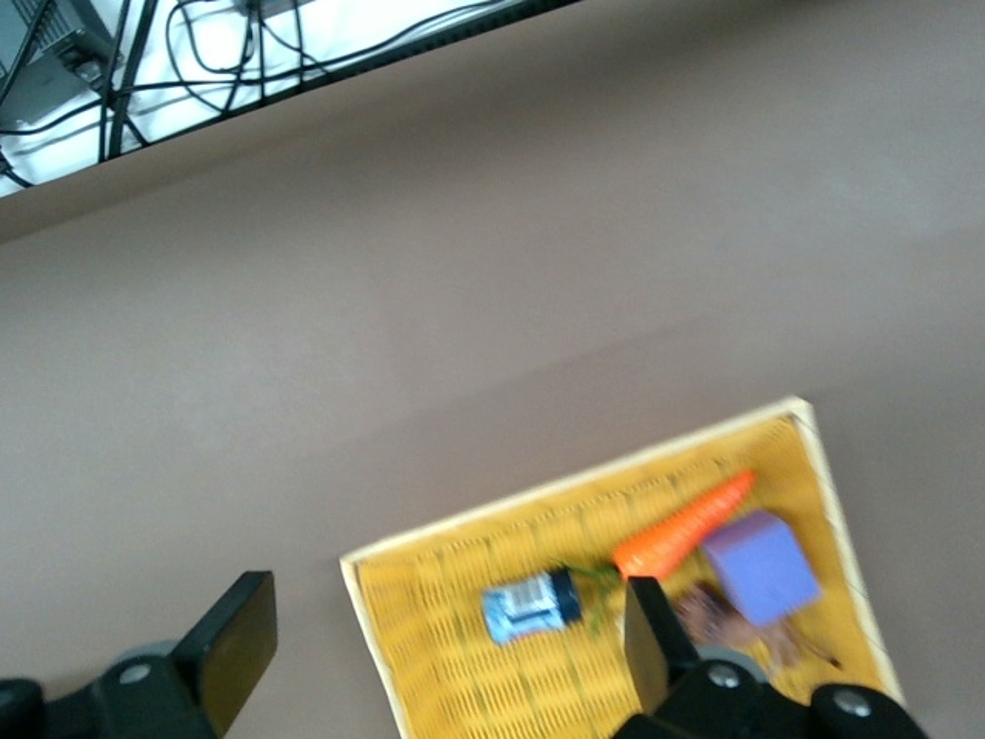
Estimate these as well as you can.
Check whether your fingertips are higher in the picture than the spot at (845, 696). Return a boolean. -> true
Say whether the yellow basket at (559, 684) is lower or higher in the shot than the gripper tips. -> lower
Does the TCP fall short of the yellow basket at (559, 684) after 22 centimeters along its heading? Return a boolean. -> true
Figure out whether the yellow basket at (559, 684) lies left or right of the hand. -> right
